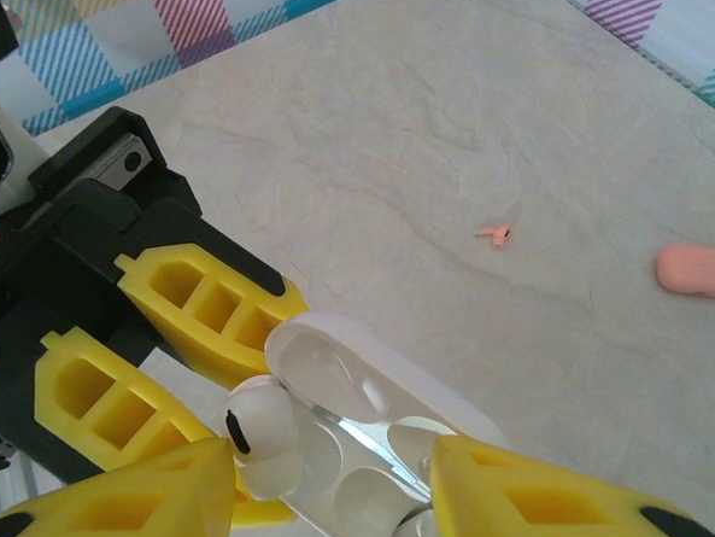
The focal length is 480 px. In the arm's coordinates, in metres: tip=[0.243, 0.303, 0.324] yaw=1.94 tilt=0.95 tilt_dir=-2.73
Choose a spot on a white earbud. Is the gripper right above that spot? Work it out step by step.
White earbud: pixel (263, 432)
Going straight down, the gripper lands at: (333, 466)
Error right in the image ≈ -0.013 m
Error up in the image ≈ 0.005 m
Image right, in the arm's axes = (cos(yaw), sin(yaw)) = (cos(1.94), sin(1.94)) = (-0.361, 0.933)
Image up, in the arm's axes = (-sin(yaw), cos(yaw)) = (-0.933, -0.361)
Move = error right × image right + error up × image up = -0.013 × (-0.361, 0.933) + 0.005 × (-0.933, -0.361) = (0.000, -0.014) m
Goal = tip + move = (0.243, 0.303) + (0.000, -0.014) = (0.243, 0.289) m
Length of the move = √(0.000² + (-0.014)²) = 0.014 m
Lined up (within 0.02 m)? 0.014 < 0.02, so yes
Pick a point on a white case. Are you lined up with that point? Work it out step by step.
White case: pixel (426, 383)
Going straight down, the gripper lands at: (333, 466)
Error right in the image ≈ 0.018 m
Error up in the image ≈ 0.013 m
Image right, in the arm's axes = (cos(yaw), sin(yaw)) = (cos(1.94), sin(1.94)) = (-0.361, 0.933)
Image up, in the arm's axes = (-sin(yaw), cos(yaw)) = (-0.933, -0.361)
Move = error right × image right + error up × image up = 0.018 × (-0.361, 0.933) + 0.013 × (-0.933, -0.361) = (-0.019, 0.012) m
Goal = tip + move = (0.243, 0.303) + (-0.019, 0.012) = (0.224, 0.315) m
Length of the move = √((-0.019)² + 0.012²) = 0.022 m
Lined up (within 0.02 m)? 0.022 ≥ 0.02, so no
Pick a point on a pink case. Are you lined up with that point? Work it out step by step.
Pink case: pixel (690, 267)
Going straight down, the gripper lands at: (333, 466)
Error right in the image ≈ 0.296 m
Error up in the image ≈ 0.190 m
Image right, in the arm's axes = (cos(yaw), sin(yaw)) = (cos(1.94), sin(1.94)) = (-0.361, 0.933)
Image up, in the arm's axes = (-sin(yaw), cos(yaw)) = (-0.933, -0.361)
Move = error right × image right + error up × image up = 0.296 × (-0.361, 0.933) + 0.190 × (-0.933, -0.361) = (-0.284, 0.208) m
Goal = tip + move = (0.243, 0.303) + (-0.284, 0.208) = (-0.041, 0.511) m
Length of the move = √((-0.284)² + 0.208²) = 0.352 m
Lined up (within 0.02 m)? 0.352 ≥ 0.02, so no
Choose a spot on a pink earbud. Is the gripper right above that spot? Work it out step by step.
Pink earbud: pixel (497, 233)
Going straight down, the gripper lands at: (333, 466)
Error right in the image ≈ 0.143 m
Error up in the image ≈ 0.240 m
Image right, in the arm's axes = (cos(yaw), sin(yaw)) = (cos(1.94), sin(1.94)) = (-0.361, 0.933)
Image up, in the arm's axes = (-sin(yaw), cos(yaw)) = (-0.933, -0.361)
Move = error right × image right + error up × image up = 0.143 × (-0.361, 0.933) + 0.240 × (-0.933, -0.361) = (-0.276, 0.047) m
Goal = tip + move = (0.243, 0.303) + (-0.276, 0.047) = (-0.033, 0.350) m
Length of the move = √((-0.276)² + 0.047²) = 0.280 m
Lined up (within 0.02 m)? 0.280 ≥ 0.02, so no
